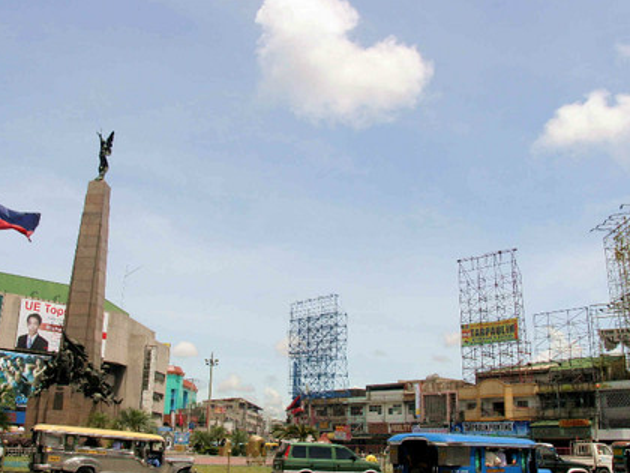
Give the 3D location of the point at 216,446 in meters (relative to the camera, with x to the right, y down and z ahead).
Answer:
(-9.28, 19.81, 59.32)

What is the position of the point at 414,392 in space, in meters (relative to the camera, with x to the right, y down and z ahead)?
(11.76, 18.48, 75.55)

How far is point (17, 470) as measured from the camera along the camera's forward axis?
24.0 meters

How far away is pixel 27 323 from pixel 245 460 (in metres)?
34.7

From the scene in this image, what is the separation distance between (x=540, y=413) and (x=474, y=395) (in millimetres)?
7005

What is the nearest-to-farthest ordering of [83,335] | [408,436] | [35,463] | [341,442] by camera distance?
[408,436], [35,463], [83,335], [341,442]

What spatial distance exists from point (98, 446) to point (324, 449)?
26.1 ft

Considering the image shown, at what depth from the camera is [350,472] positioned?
2278 centimetres

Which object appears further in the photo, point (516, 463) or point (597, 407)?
point (597, 407)

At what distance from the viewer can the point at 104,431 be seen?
1942 centimetres

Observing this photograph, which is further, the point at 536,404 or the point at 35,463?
the point at 536,404

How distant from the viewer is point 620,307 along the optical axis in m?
56.9

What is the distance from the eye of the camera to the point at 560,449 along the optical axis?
43.2 m

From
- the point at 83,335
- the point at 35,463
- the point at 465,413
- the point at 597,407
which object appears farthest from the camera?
the point at 465,413

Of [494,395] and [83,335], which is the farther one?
[494,395]

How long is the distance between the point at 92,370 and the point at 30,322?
46549mm

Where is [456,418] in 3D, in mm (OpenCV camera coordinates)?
(14451, 18572, 65402)

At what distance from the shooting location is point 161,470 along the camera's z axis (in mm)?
20203

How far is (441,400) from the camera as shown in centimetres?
6983

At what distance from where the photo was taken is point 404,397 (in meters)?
76.2

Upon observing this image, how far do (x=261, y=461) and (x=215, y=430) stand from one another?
20.9 m

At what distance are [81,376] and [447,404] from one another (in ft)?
161

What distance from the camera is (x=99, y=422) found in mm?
25941
